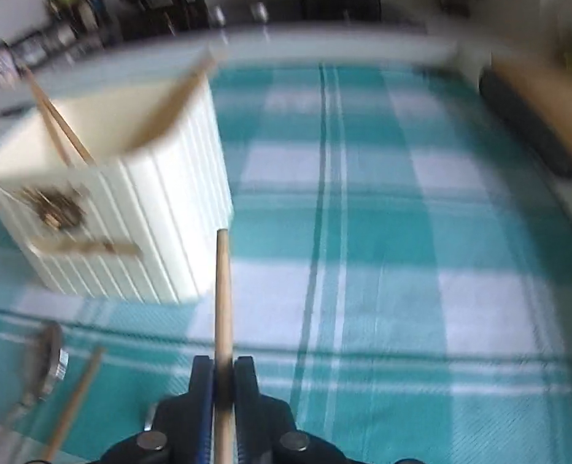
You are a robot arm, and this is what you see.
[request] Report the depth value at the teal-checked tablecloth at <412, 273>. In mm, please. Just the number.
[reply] 279
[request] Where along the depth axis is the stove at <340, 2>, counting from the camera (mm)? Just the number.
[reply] 716
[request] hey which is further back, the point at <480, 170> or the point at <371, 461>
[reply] point at <480, 170>
